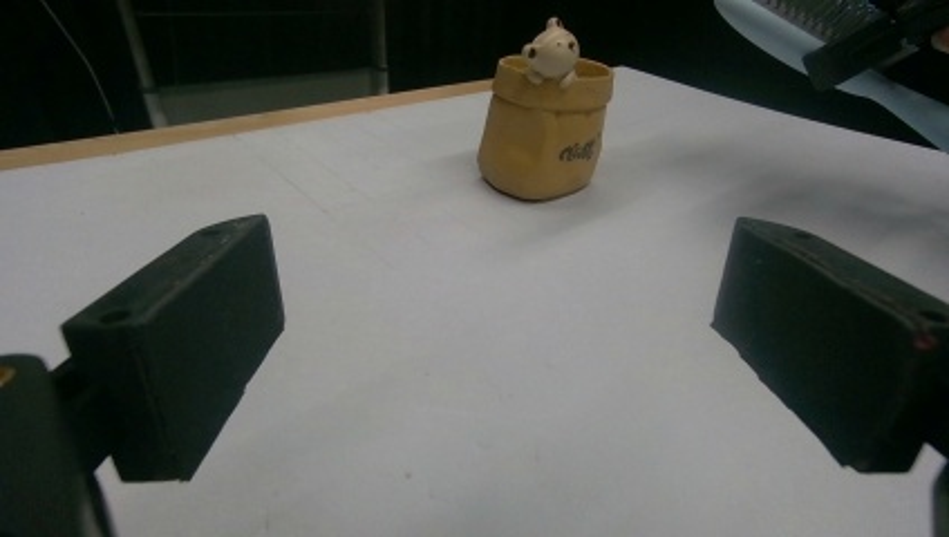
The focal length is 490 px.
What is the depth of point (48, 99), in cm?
127.6
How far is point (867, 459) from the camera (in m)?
0.07
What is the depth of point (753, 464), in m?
0.17
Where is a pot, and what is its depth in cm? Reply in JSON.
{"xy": [542, 126], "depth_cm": 29.0}
